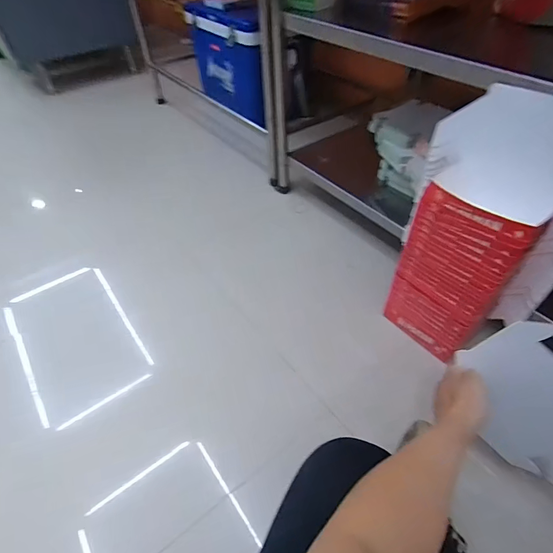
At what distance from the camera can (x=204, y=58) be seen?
1589mm

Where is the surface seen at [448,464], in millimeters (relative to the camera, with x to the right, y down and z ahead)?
(207, 226, 411)

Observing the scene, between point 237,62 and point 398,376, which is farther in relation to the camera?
point 237,62

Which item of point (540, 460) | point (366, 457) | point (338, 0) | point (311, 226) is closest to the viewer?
point (366, 457)

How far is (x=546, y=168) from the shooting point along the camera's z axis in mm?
558

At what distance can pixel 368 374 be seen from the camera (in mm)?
1072

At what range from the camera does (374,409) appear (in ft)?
3.447

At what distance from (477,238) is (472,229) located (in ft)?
0.051

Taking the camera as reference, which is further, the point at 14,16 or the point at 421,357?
the point at 14,16

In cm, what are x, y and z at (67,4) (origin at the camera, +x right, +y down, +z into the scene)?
(-100.0, -130.7, 178.9)

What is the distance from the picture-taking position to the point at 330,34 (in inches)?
38.47

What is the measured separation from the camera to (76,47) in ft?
6.216

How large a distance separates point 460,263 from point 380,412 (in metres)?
0.618

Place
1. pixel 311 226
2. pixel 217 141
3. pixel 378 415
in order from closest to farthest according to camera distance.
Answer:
pixel 378 415 → pixel 311 226 → pixel 217 141

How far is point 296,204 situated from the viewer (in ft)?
3.993

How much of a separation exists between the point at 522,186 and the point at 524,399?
0.362 meters

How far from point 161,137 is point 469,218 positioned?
5.735 feet

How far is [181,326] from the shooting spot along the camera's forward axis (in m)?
2.356

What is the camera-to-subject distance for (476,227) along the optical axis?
537 millimetres

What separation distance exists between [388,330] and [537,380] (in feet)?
1.718

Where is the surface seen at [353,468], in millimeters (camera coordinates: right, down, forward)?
(101, 250, 451)

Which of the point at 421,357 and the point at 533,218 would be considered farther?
the point at 421,357

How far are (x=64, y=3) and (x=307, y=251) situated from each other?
5.755 feet
